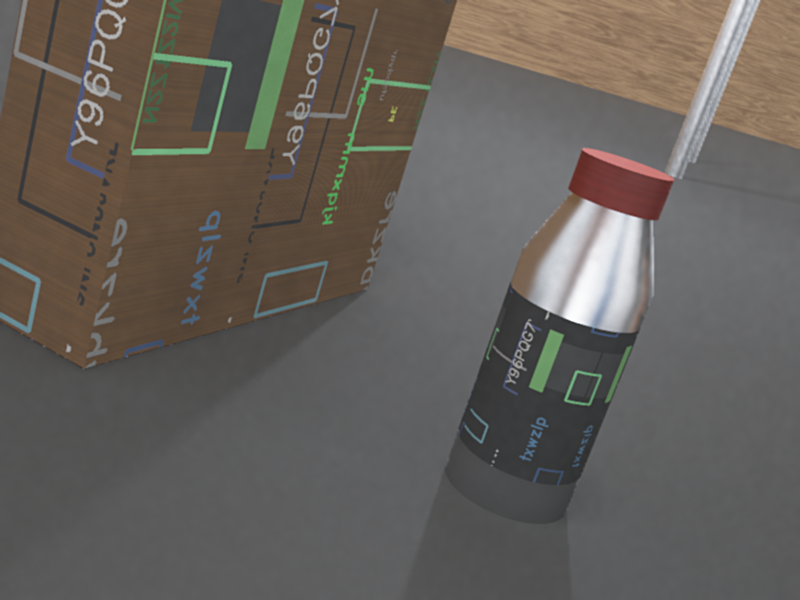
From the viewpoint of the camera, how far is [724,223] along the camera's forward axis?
1178mm

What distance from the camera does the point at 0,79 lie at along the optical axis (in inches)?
28.20

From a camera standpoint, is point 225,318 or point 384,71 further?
point 384,71

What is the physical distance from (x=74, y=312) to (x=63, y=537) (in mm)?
103

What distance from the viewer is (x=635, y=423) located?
0.442 meters

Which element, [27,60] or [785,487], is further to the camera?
[785,487]

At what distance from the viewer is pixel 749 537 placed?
0.365 metres

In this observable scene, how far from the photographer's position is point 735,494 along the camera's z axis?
0.400 metres

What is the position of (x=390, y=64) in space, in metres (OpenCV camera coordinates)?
(-0.004, -0.103, 0.432)

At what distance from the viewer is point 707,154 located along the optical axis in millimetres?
2191

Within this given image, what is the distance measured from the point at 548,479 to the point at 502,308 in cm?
5.7

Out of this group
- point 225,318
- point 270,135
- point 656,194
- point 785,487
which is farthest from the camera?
point 785,487

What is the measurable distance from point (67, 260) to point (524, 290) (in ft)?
0.492

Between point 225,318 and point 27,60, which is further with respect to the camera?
point 225,318

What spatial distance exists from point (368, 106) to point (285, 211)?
0.209 ft

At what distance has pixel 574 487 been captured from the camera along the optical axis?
0.331m

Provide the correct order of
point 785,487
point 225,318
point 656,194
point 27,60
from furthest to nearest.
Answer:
point 785,487
point 225,318
point 27,60
point 656,194

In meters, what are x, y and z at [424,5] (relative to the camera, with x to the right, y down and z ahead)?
(0.011, -0.130, 0.437)

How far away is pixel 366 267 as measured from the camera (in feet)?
1.624

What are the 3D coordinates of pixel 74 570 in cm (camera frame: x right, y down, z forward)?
(-7.7, 6.4, 23.3)

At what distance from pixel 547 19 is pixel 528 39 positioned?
0.096 meters

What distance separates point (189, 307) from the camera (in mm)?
370

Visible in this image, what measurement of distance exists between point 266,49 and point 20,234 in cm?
10.6
